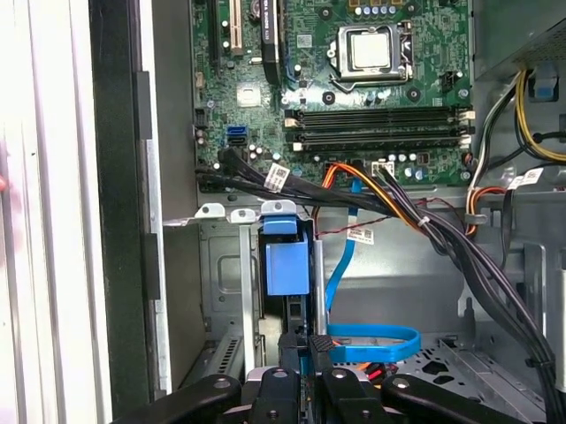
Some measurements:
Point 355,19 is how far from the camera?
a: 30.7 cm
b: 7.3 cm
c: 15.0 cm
a
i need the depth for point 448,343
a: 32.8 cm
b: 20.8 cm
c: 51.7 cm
a
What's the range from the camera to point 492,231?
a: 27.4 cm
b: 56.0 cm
a
